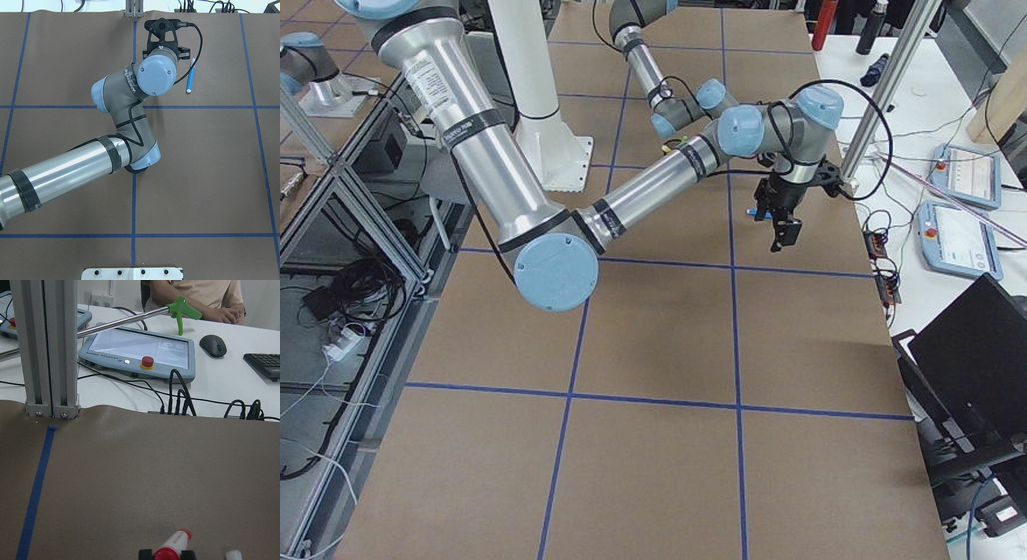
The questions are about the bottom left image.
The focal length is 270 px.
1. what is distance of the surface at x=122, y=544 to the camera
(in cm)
I'd estimate 27.4 cm.
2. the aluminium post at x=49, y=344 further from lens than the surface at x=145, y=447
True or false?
false
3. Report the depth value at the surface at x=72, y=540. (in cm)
Somewhere near 27.0 cm.
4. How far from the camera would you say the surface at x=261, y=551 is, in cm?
Depth: 28.9 cm.
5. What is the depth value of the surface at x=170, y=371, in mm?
Roughly 670 mm from the viewpoint.
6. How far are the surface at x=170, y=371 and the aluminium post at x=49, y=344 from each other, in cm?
About 40.3 cm apart.
